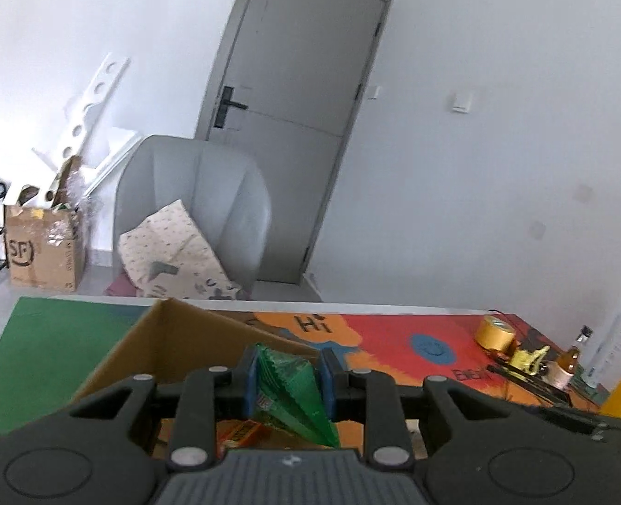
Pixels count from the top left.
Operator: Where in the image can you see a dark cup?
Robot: I can't see the dark cup here.
Operator: how far away is point (534, 319) from the camera in this shot
Robot: 89.0 cm
Operator: The green packet at pixel (290, 390) is less than 20 cm from camera, true? (yes/no)
Robot: yes
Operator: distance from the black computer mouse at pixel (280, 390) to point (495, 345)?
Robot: I can't tell, because I don't see any black computer mouse.
Operator: Where in the image do you see any box, and how far from the camera (in cm)?
Robot: (183, 339), 28.6 cm
Operator: How far off is point (449, 387) from whoever took this picture?
Robot: 9.0 cm
